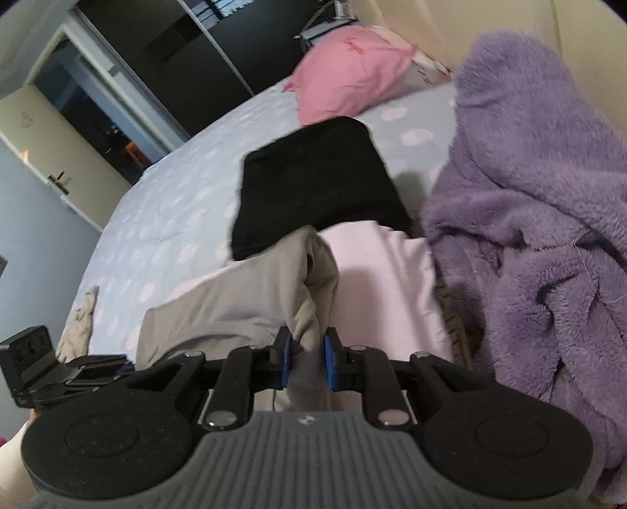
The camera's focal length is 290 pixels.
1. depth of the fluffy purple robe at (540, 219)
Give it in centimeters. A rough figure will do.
23
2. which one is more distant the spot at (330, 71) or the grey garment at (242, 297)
spot at (330, 71)
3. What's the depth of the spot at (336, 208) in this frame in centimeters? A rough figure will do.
39
